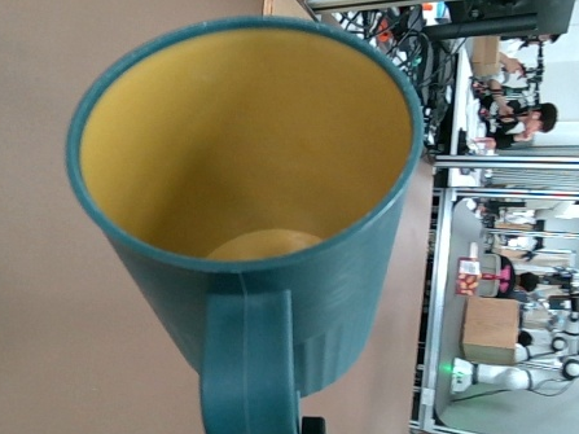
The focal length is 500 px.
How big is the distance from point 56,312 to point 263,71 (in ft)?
1.111

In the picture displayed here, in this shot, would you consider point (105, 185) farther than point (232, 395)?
Yes

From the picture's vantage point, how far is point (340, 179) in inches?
6.29

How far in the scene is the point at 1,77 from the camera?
362 millimetres

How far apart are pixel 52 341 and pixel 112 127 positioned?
0.335m

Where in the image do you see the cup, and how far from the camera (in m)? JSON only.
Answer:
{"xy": [262, 197], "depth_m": 0.176}

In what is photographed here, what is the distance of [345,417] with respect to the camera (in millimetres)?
1106

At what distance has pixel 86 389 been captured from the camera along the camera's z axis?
0.433 m

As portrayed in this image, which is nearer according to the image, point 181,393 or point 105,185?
point 105,185

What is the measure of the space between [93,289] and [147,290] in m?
0.358

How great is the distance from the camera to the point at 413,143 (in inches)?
4.50

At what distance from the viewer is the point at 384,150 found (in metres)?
0.137

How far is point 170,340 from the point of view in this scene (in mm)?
535

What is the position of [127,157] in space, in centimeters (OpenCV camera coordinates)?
(-4.3, -1.6, 13.5)

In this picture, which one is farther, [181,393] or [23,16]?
[181,393]

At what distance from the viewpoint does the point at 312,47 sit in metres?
0.139

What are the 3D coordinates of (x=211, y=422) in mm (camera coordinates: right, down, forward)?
(-15, 39, 92)

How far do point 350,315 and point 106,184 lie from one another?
0.068m
